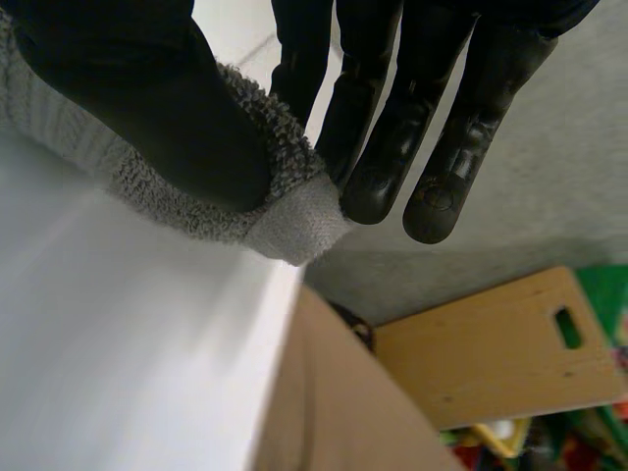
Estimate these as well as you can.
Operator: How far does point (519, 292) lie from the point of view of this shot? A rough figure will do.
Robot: Approximately 83 centimeters.
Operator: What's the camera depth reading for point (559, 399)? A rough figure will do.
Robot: Approximately 70 centimeters.
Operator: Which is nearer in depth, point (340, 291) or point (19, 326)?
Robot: Point (19, 326).
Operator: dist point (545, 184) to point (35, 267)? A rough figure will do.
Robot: Approximately 77 centimeters.
